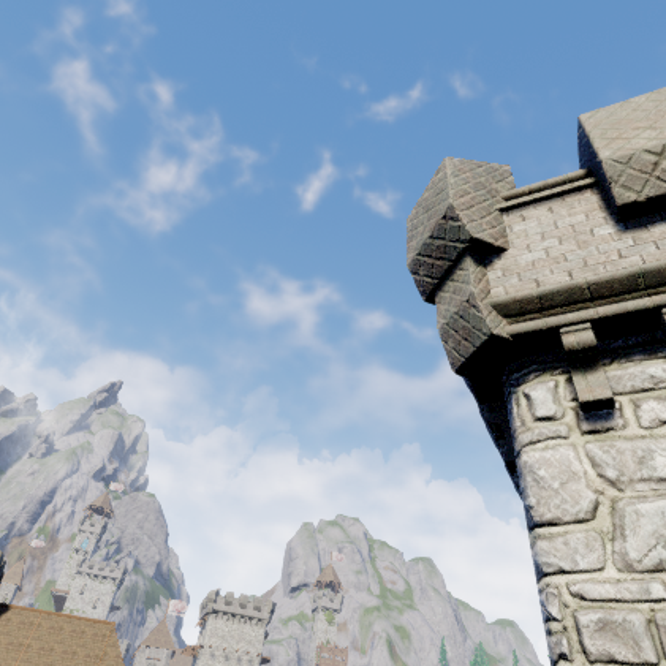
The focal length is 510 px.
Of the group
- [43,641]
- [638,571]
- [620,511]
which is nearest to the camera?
[638,571]

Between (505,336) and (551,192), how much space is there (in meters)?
2.33

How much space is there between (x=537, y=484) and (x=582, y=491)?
1.41 feet

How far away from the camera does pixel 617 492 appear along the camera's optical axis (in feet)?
15.7

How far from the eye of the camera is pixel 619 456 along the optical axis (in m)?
4.94

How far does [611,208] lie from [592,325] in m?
1.71

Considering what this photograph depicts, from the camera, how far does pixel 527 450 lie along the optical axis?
5.46 meters

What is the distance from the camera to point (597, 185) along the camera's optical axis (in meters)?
6.46

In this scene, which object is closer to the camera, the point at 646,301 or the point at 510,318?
the point at 646,301

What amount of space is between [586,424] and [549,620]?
1.80 m

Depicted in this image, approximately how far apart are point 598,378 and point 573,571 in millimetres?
1877

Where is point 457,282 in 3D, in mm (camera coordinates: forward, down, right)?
(6527, -708, 1625)

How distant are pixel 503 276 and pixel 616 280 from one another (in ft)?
4.07

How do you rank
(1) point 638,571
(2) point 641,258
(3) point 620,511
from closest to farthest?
(1) point 638,571 < (3) point 620,511 < (2) point 641,258

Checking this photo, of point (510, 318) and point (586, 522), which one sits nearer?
point (586, 522)

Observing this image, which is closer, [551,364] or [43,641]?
[551,364]

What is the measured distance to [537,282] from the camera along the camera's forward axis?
5.96 metres

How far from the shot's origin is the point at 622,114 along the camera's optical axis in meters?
6.32

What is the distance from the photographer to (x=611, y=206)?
20.0 ft

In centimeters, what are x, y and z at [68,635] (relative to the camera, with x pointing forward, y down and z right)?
(4613, 2501, -2231)

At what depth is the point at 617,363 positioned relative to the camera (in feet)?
18.0

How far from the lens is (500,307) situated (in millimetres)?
5962

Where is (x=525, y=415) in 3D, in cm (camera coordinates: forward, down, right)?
(566, 85, 212)
